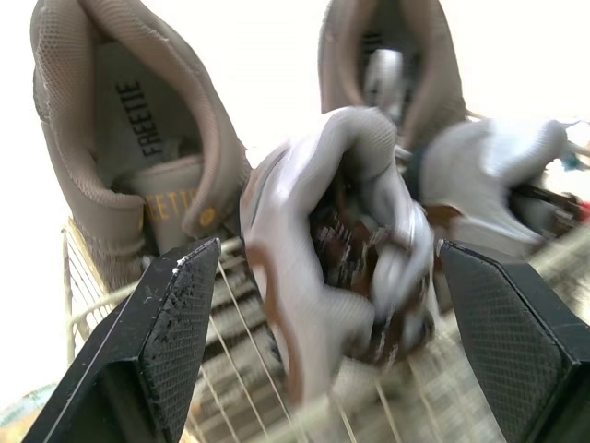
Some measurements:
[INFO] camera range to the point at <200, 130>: 6.3 inches
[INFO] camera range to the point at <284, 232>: 4.7 inches
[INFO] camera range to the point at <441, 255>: 4.3 inches
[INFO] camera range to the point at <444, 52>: 7.9 inches
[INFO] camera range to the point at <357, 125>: 4.8 inches
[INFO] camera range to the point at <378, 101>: 7.4 inches
